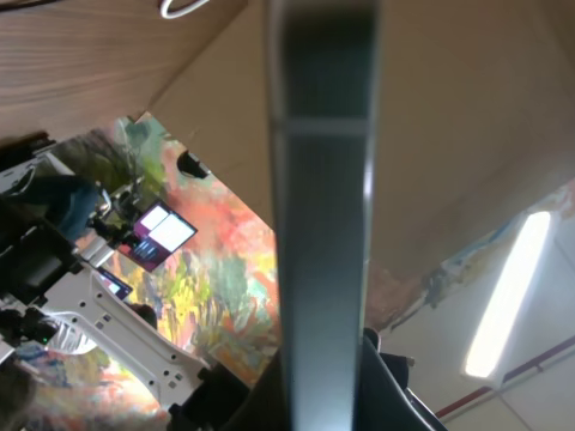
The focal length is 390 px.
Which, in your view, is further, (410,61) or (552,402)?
(552,402)

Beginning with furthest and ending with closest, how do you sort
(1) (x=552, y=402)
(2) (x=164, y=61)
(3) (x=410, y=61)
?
(1) (x=552, y=402) > (3) (x=410, y=61) > (2) (x=164, y=61)

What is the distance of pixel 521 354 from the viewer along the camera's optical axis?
229.8cm

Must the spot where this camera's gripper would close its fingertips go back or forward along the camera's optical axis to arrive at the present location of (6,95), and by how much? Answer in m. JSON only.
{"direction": "forward", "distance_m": 0.302}

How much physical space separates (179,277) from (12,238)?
86.73 inches

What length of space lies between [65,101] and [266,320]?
255.7 centimetres

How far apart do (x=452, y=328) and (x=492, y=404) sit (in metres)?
0.539

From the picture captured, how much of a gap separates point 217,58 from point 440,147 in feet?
1.724

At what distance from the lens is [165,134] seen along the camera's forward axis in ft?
7.657

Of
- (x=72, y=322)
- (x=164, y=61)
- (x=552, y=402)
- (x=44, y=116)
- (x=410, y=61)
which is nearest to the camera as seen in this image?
(x=72, y=322)

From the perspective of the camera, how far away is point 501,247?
7.609 ft

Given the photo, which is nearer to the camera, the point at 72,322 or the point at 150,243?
the point at 72,322

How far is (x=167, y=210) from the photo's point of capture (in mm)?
2420

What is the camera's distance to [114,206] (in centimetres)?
225.5

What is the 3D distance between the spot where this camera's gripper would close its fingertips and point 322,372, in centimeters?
3.5

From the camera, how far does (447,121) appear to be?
81.3 centimetres

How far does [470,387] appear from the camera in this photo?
254.9cm

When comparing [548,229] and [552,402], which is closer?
[548,229]

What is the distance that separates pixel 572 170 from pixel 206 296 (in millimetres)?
2312

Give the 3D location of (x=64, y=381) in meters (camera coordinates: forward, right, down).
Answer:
(2.684, -1.462, 1.092)

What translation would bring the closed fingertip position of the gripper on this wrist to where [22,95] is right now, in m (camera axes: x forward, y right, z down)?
(0.326, -0.277, -0.157)

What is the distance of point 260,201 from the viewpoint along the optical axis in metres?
0.971

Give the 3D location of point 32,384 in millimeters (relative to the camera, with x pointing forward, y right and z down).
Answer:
(2641, -1627, 1090)

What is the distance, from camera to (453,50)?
2.490 feet

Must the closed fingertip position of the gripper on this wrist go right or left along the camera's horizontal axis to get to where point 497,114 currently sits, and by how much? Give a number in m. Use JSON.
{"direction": "right", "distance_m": 0.439}

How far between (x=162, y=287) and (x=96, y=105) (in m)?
2.110

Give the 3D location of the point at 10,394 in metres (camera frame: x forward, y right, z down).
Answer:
(2.369, -1.581, 1.028)
